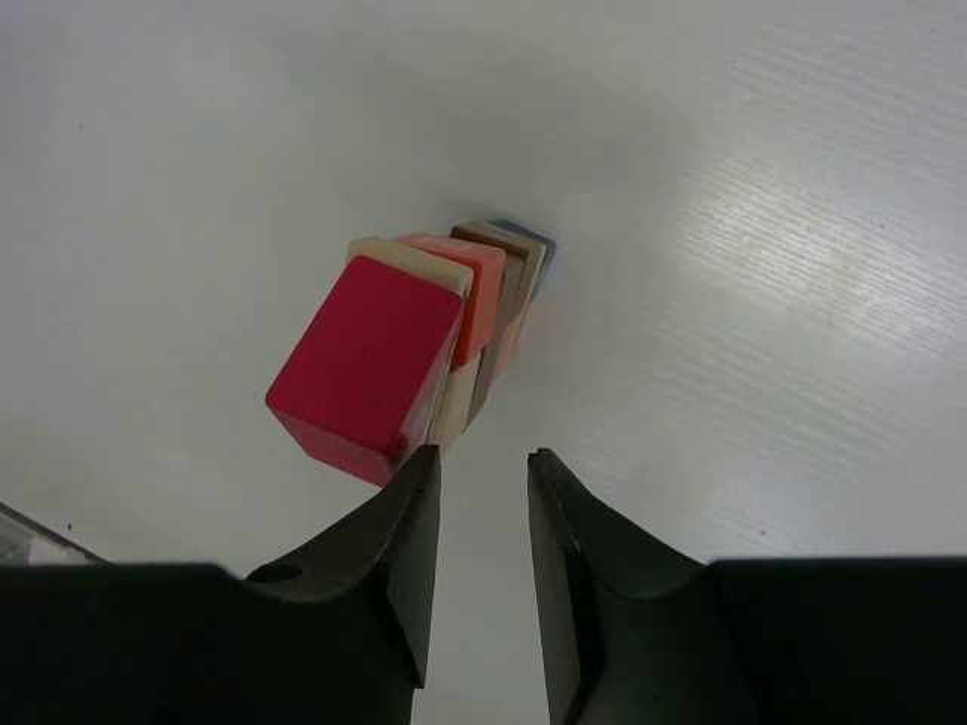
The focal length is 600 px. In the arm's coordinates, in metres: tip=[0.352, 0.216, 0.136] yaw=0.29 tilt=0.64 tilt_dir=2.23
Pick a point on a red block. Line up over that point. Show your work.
Red block: at (354, 391)
Going straight down, the gripper lands at: (566, 333)
Error right in the picture ~ -0.024 m
Error up in the picture ~ 0.022 m, after correcting for the viewing angle (in raw pixels, the point is below the landing spot)
Picture right, in the arm's axes = (cos(yaw), sin(yaw)) = (cos(0.29), sin(0.29)) = (0.958, 0.286)
Picture up, in the arm's axes = (-sin(yaw), cos(yaw)) = (-0.286, 0.958)
Move = error right * picture right + error up * picture up = -0.024 * (0.958, 0.286) + 0.022 * (-0.286, 0.958) = (-0.029, 0.014) m
New position = tip + move = (0.352, 0.216) + (-0.029, 0.014) = (0.323, 0.230) m
Length of the move = sqrt((-0.029)**2 + 0.014**2) = 0.032 m
Lined up to begin with (within 0.02 m)? 0.032 >= 0.02, so no
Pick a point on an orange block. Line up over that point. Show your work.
Orange block: at (488, 260)
Going straight down, the gripper lands at: (566, 333)
Error right in the picture ~ -0.006 m
Error up in the picture ~ 0.046 m
Picture right, in the arm's axes = (cos(yaw), sin(yaw)) = (cos(0.29), sin(0.29)) = (0.958, 0.286)
Picture up, in the arm's axes = (-sin(yaw), cos(yaw)) = (-0.286, 0.958)
Move = error right * picture right + error up * picture up = -0.006 * (0.958, 0.286) + 0.046 * (-0.286, 0.958) = (-0.019, 0.042) m
New position = tip + move = (0.352, 0.216) + (-0.019, 0.042) = (0.333, 0.258) m
Length of the move = sqrt((-0.019)**2 + 0.042**2) = 0.046 m
Lined up to begin with (within 0.02 m)? 0.046 >= 0.02, so no
